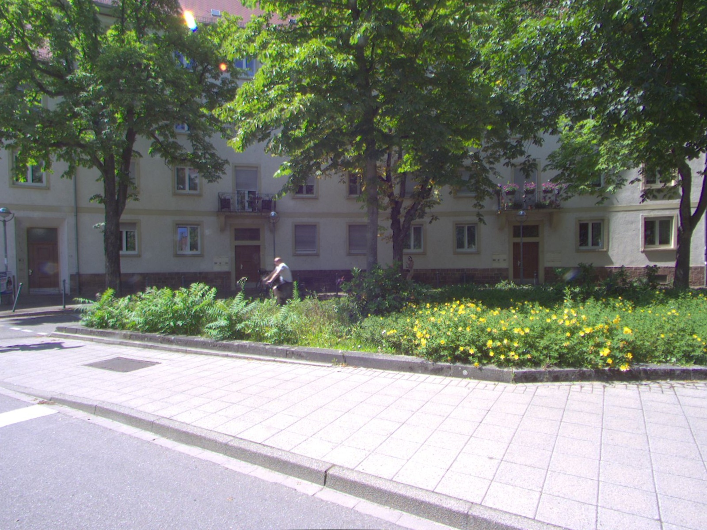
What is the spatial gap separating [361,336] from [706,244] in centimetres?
2302

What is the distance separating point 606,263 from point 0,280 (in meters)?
27.9

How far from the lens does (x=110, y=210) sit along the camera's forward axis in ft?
56.9

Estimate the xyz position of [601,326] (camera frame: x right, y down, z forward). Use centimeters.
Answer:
(285, 68, 513)

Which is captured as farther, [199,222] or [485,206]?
[485,206]

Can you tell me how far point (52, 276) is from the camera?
20.1 metres

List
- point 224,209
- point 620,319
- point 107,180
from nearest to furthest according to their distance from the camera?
point 620,319
point 107,180
point 224,209

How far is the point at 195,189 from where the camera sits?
2272 centimetres

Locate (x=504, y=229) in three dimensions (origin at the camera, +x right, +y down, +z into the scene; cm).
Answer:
(827, -185, 2433)

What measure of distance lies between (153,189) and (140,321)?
14.9 m

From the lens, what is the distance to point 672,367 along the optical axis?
16.1ft

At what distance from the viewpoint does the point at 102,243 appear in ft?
67.1

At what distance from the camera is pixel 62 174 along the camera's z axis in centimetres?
1970

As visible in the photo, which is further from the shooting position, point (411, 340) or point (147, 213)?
point (147, 213)

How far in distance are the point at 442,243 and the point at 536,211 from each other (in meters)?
4.99

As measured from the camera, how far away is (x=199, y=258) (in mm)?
22322

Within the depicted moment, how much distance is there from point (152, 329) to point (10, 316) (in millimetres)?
9536

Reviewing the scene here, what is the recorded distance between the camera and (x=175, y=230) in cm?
2187

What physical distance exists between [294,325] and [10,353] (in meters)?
5.44

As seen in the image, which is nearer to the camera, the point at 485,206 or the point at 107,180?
the point at 107,180

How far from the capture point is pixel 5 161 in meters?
18.5

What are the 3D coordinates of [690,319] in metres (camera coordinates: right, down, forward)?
(4.28, 0.67, 5.72)

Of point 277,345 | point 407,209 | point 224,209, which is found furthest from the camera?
point 224,209
